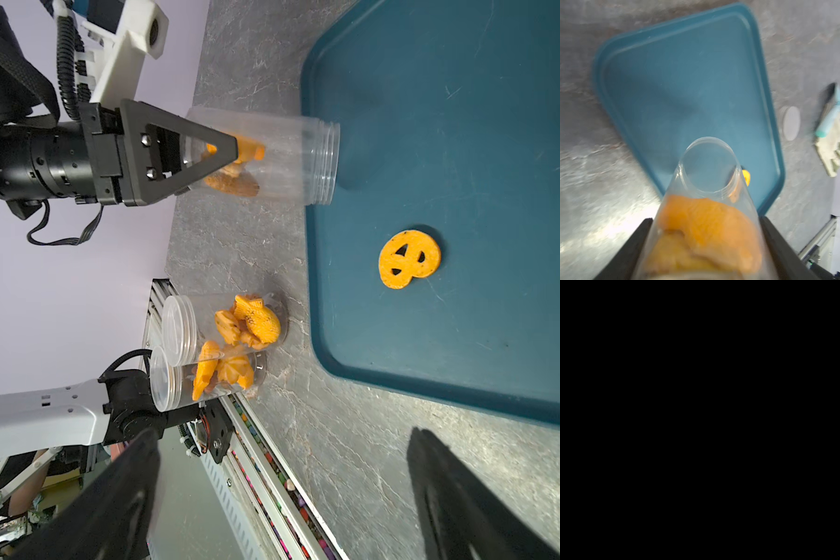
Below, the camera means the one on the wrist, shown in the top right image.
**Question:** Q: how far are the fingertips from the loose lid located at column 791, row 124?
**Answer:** 298 mm

